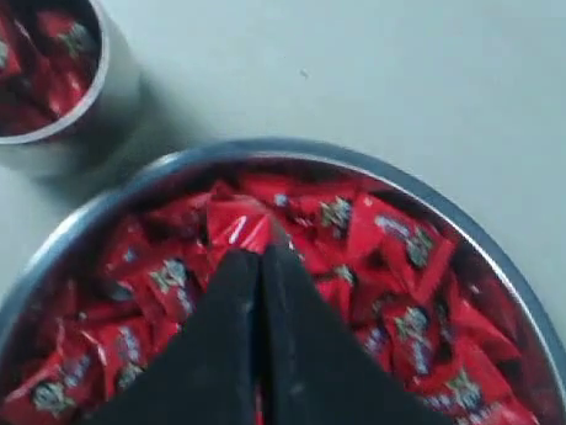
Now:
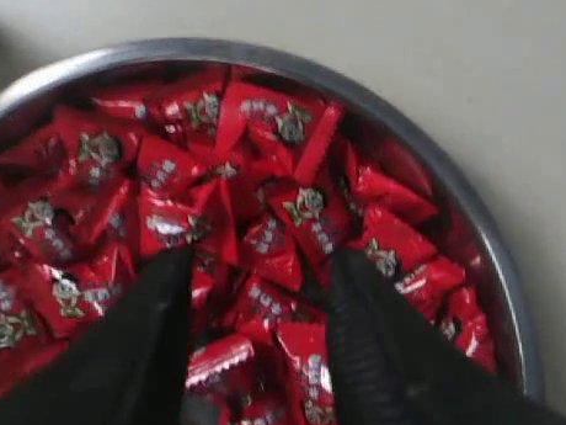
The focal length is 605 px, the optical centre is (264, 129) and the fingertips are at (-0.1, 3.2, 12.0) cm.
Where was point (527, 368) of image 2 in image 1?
out of view
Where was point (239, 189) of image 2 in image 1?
[358, 295]
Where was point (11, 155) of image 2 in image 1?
[162, 214]
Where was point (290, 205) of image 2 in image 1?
[400, 321]
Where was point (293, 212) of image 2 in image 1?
[400, 327]
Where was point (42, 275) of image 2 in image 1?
[173, 333]
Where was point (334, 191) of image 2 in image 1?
[432, 315]
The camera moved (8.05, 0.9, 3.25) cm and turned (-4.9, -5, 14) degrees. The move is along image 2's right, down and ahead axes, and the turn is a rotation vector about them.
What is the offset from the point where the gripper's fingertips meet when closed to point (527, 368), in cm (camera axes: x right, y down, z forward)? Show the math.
Match in image 1: out of view, so can't triangulate
Estimated depth ≈ 18.9 cm
Right of the camera = (x - centre x) * depth / focal length = (527 - 264) * 18.9 / 605 = 8.2 cm
Down from the camera = (y - centre y) * depth / focal length = (368 - 129) * 18.9 / 605 = 7.5 cm
From the fingertips = (right, down, depth) - fingertips = (8.2, 7.5, 18.9) - (-0.1, 3.2, 12.0) = (8.3, 4.3, 6.9) cm
Between the fingers? no
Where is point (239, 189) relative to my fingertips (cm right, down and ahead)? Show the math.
Match in image 1: (358, 295)
Lens distortion: small
Without the rotation = (358, 295) rotated by (4.9, 5, -14) degrees = (442, 210)
Disparity in x = 442 - 239 = 203 px
Pixels from centre = 442 - 264 = 178 px
Depth = (focal length * move right - pixels from centre * move ahead) / disparity = (605 * 8.05 - 178 * 3.25) / 203 = (4870.25 - 578.5) / 203 = 4291.75 / 203 = 21.1 cm
Right of the camera = (x - centre x) * depth / focal length = (239 - 264) * 21.1 / 605 = -0.9 cm
Down from the camera = (y - centre y) * depth / focal length = (189 - 129) * 21.1 / 605 = 2.1 cm
From the fingertips = (right, down, depth) - fingertips = (-0.9, 2.1, 21.1) - (-0.1, 3.2, 12.0) = (-0.8, -1.1, 9.1) cm
Between the fingers? no
